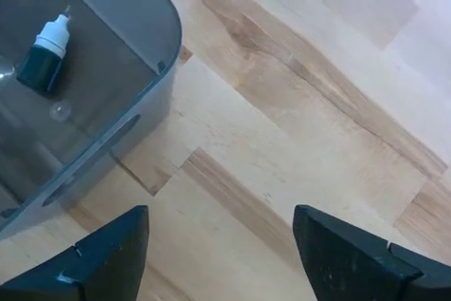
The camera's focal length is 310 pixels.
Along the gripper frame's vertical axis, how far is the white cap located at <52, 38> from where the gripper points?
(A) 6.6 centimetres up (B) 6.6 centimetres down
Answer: (A) 6.6 centimetres up
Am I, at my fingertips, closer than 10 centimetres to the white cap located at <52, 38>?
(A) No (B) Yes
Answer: (A) No
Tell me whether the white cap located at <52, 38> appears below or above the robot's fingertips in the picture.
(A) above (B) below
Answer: (A) above
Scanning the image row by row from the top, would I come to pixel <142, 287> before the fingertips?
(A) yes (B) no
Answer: (B) no
